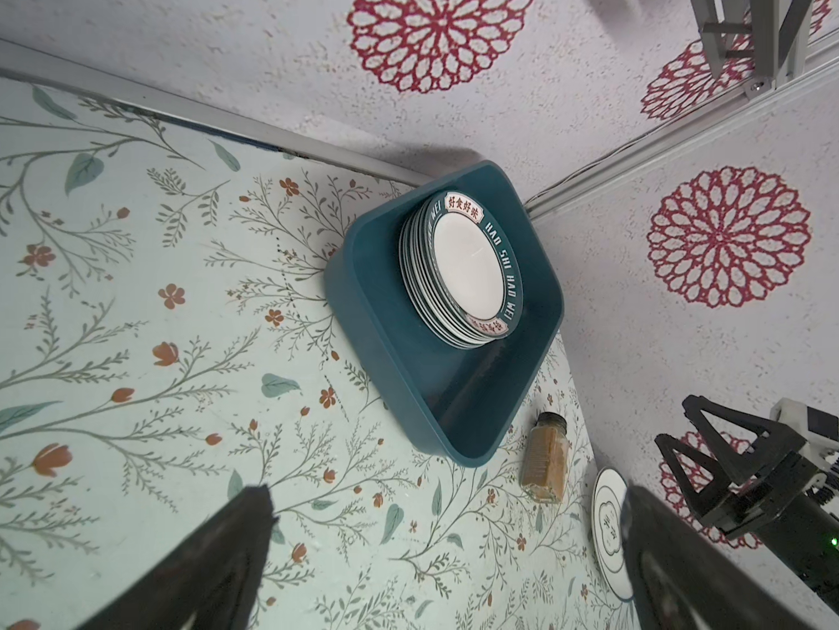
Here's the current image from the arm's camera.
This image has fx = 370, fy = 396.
Taken left-right from the claw, the teal plastic bin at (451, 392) is located 13 millimetres right.
The gap between the jaw tips and the amber jar is about 442 millimetres.
Moving straight along its axis, the tool tip reaches the level of the teal plastic bin after 287 millimetres.
